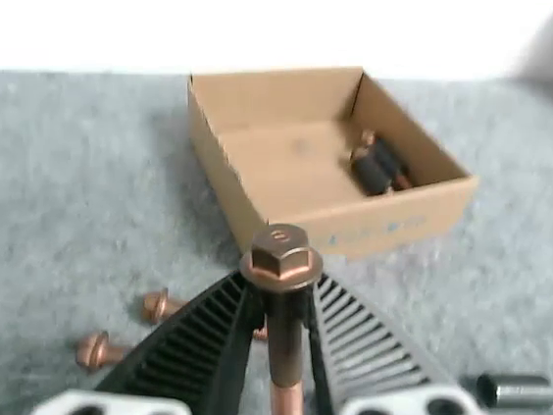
**From the camera's point of view, is pixel (4,227) or pixel (352,414) farther away?**
Pixel (4,227).

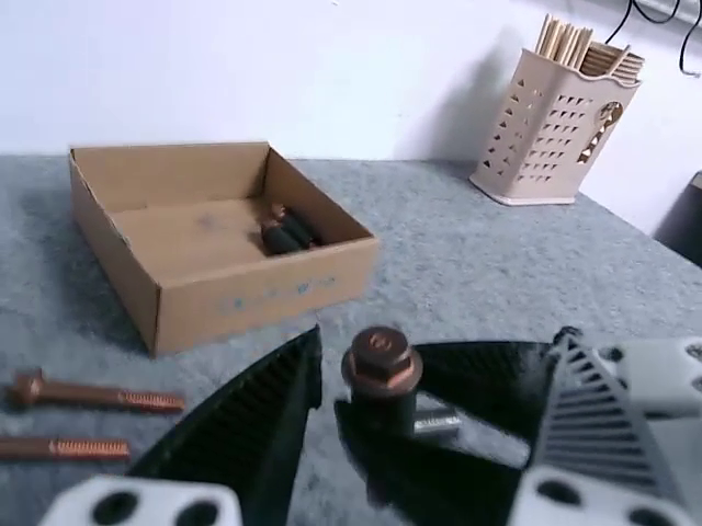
**From the camera's point of view, is pixel (233,219) or pixel (429,483) farther away?**
Pixel (233,219).

